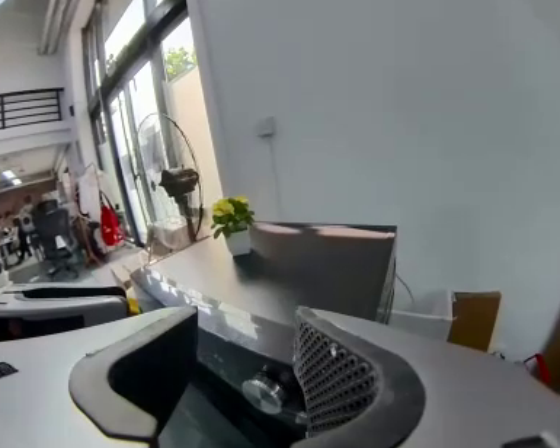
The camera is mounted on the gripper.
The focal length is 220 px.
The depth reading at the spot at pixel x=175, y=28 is 4.7 ft.
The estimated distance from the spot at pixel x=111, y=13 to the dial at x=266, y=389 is 14.5 ft.
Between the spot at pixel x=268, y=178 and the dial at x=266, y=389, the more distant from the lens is the spot at pixel x=268, y=178.
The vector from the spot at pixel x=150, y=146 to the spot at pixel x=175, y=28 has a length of 4.2 ft.
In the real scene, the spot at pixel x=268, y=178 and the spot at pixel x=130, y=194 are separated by 9.3 ft, point to point.
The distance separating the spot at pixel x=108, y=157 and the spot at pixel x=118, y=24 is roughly 7.0 ft.
